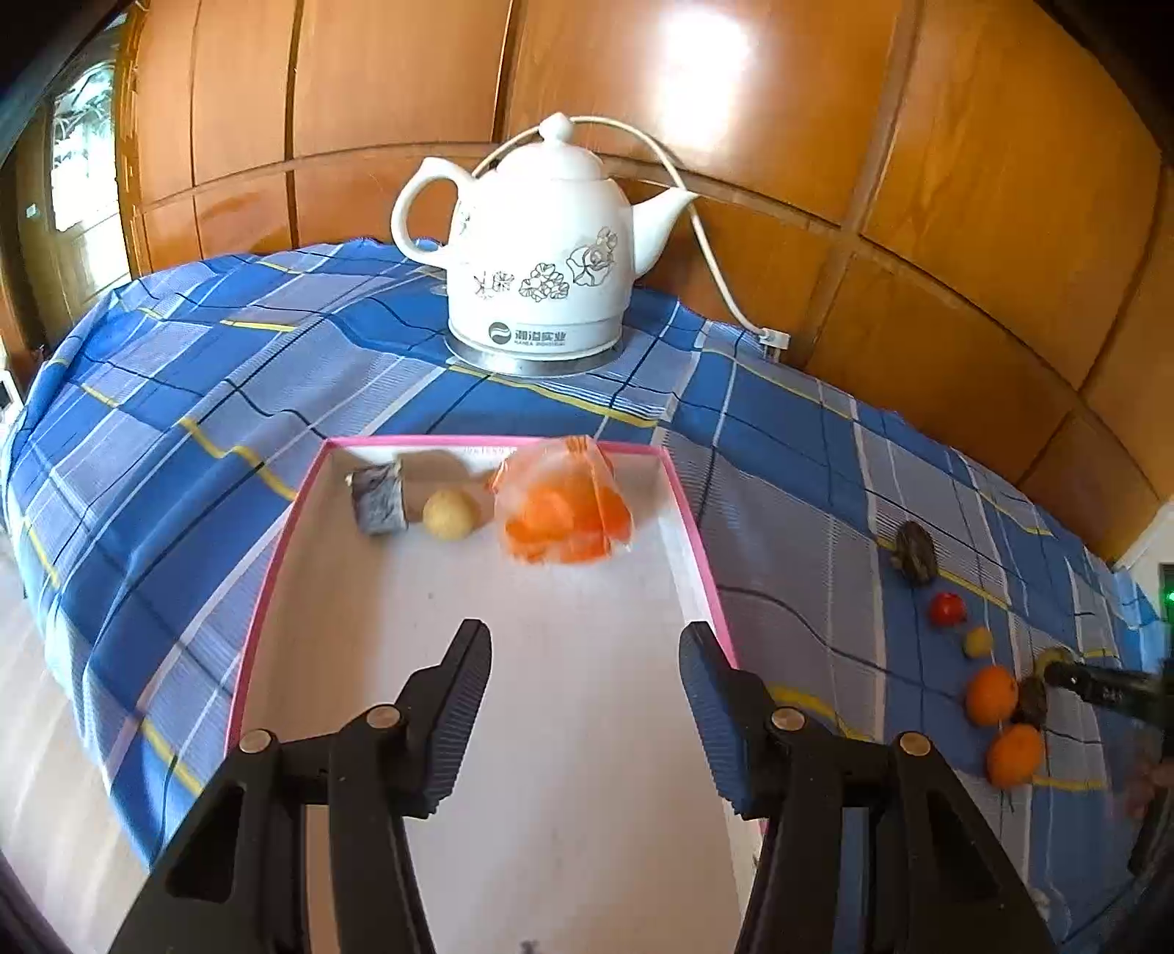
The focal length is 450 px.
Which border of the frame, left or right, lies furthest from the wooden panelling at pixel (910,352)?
left
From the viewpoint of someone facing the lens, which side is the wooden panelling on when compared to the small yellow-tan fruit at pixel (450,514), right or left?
left
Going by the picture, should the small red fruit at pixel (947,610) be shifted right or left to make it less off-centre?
left
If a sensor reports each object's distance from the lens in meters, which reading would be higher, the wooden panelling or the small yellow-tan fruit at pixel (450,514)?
the wooden panelling
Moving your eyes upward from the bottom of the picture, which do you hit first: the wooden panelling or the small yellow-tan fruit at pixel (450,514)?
the small yellow-tan fruit
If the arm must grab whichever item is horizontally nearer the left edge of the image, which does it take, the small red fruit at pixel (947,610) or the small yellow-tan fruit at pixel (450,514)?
the small yellow-tan fruit
